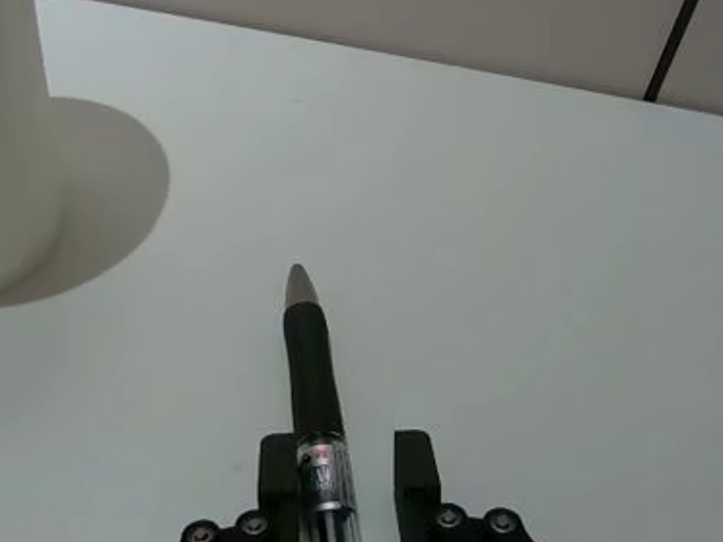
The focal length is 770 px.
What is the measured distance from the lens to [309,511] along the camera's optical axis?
163 mm

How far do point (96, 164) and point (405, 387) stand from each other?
0.127 metres

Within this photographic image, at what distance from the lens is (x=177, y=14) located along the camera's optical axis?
30.8 cm

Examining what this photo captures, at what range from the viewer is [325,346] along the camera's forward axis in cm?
20.0

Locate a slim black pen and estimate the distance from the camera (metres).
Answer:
[317,399], 0.178 metres

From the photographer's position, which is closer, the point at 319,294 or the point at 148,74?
the point at 319,294

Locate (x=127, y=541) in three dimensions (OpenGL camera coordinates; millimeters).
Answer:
(-56, -64, -182)

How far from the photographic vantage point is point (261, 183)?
25.1 centimetres

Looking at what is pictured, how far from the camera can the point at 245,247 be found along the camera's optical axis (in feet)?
0.766

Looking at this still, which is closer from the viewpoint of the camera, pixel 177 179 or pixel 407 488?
pixel 407 488

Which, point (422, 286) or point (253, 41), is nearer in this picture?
point (422, 286)

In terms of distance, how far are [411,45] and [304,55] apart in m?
0.042

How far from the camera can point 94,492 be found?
0.619 feet

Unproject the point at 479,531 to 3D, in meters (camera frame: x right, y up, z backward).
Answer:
(0.022, -0.050, -0.150)

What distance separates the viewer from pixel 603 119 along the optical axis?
0.914 ft

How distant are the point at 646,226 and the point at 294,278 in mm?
116

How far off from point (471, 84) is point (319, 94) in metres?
0.058

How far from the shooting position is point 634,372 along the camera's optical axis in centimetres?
21.8
